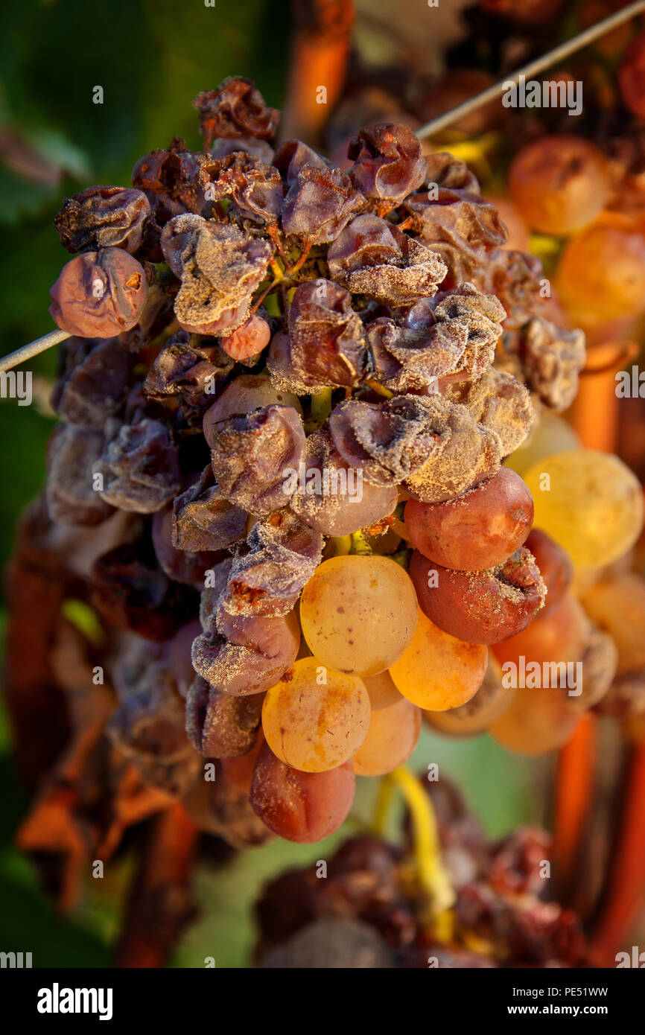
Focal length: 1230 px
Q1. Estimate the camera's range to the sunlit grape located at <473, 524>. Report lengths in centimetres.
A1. Approximately 14.2 centimetres

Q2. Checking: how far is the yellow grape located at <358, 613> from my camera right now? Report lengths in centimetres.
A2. Approximately 14.5 centimetres

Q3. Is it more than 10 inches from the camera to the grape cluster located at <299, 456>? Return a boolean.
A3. False

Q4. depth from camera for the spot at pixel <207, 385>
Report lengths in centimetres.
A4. Approximately 14.9 centimetres

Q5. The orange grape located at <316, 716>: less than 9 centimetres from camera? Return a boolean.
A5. False

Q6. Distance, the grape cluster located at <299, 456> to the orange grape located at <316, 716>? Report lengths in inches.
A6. Approximately 1.3 inches

